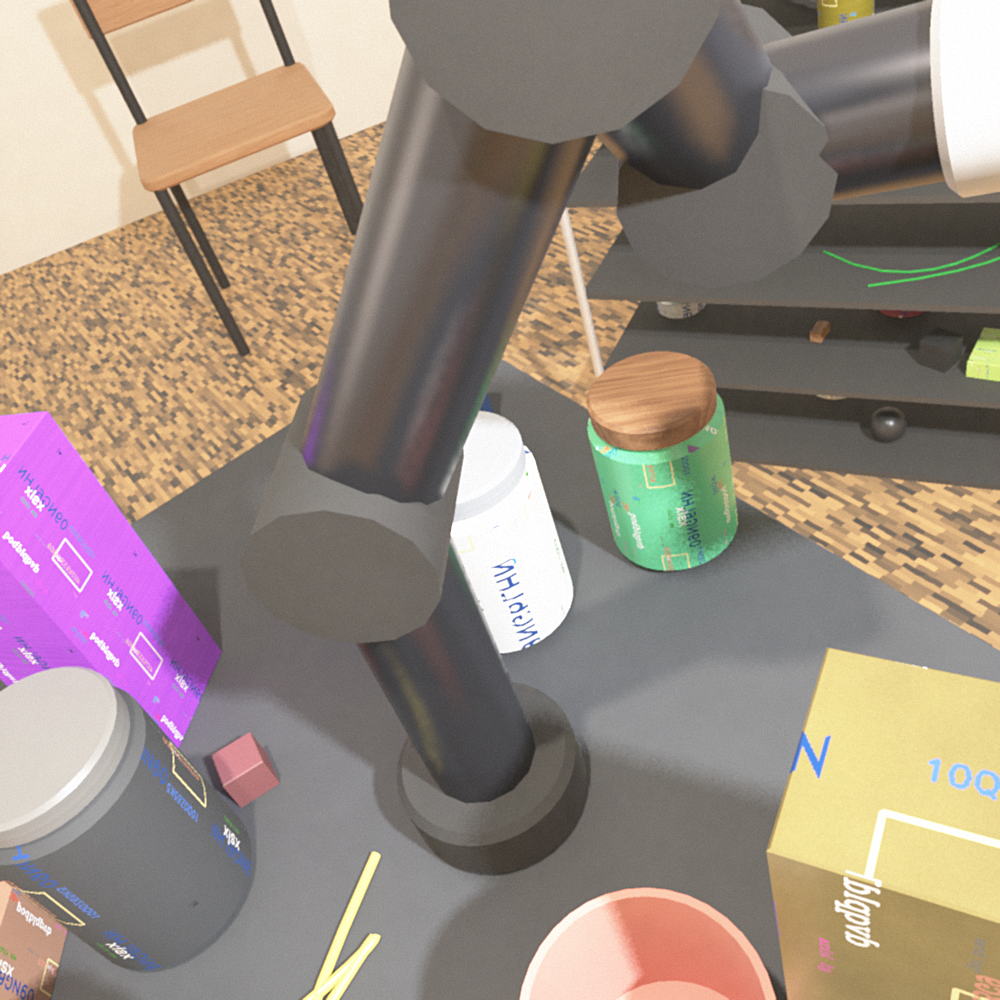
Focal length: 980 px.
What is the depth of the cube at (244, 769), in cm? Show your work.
Real size ≈ 3.1 cm
Opposite edges: (229, 744), (260, 795)
Size in the image = sqrt((260 - 229)^2 + (795 - 744)^2) = 60 px
Depth = focal length * real size / size in the image = 980 * 3.1 / 60 = 50.6 cm
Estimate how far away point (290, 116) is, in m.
2.096
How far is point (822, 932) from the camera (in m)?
0.246
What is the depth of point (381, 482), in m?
0.302
